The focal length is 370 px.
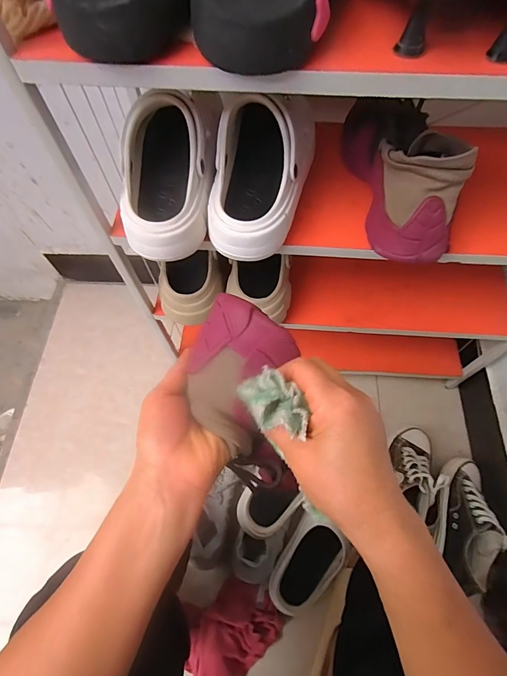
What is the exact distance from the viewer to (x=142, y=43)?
0.840 feet

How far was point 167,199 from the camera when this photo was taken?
42.4 centimetres

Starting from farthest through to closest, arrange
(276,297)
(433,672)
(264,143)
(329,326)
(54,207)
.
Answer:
(54,207) > (329,326) > (276,297) > (264,143) > (433,672)

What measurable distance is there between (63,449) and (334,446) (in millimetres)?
790

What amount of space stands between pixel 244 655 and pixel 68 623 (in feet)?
1.757

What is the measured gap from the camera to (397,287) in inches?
24.86

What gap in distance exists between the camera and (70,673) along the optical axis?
22.3 cm

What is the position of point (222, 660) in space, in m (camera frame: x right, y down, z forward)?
(-0.050, 0.524, 0.595)

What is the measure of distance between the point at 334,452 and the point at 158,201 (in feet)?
1.119

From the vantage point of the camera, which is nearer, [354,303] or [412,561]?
[412,561]

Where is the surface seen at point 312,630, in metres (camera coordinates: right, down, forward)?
(0.101, 0.504, 0.630)

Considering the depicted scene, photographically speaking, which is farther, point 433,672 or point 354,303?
point 354,303

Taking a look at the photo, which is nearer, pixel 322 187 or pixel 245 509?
pixel 322 187

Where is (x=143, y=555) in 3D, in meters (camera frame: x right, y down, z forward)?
(-0.072, 0.143, 0.240)

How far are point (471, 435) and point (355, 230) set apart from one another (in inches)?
23.04

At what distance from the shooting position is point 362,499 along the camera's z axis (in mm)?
217

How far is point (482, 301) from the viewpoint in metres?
0.624

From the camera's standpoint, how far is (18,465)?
775 millimetres

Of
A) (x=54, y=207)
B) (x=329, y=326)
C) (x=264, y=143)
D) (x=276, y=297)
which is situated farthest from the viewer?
(x=54, y=207)

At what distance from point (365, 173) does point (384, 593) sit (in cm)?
43.6

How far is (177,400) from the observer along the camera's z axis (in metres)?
0.283

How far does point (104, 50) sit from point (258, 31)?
0.358ft

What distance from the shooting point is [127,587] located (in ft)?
0.770
